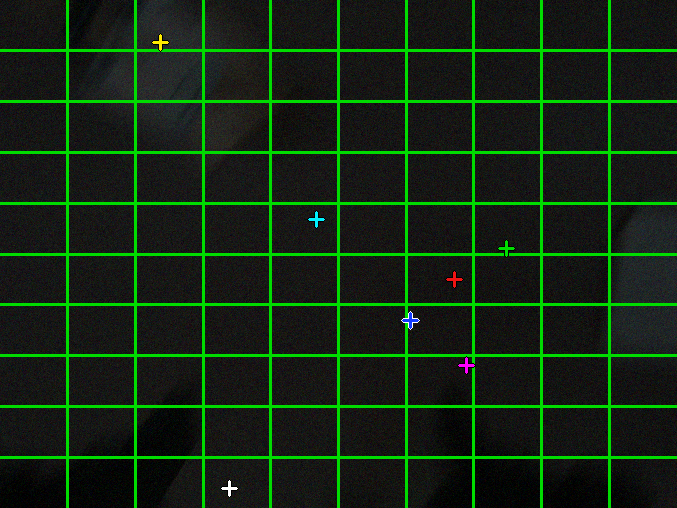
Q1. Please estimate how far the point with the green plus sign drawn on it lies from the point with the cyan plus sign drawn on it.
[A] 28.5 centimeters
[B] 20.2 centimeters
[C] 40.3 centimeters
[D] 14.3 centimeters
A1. [A]

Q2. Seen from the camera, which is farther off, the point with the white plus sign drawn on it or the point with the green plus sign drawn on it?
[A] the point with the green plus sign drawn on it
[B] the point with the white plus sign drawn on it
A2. [B]

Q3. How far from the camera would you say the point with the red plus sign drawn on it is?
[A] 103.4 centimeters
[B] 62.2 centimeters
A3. [B]

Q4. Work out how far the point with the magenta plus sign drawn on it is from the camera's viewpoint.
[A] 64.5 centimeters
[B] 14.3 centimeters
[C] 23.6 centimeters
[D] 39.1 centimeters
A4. [A]

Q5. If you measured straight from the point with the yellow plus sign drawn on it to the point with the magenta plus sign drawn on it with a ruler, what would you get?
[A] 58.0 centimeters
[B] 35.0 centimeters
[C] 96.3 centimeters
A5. [A]

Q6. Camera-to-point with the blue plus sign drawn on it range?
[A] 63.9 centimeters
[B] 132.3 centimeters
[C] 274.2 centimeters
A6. [A]

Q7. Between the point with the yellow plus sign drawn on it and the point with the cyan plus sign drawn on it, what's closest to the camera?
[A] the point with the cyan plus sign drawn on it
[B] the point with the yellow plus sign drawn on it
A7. [B]

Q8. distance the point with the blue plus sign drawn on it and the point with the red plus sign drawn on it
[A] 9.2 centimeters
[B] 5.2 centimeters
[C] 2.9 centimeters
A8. [A]

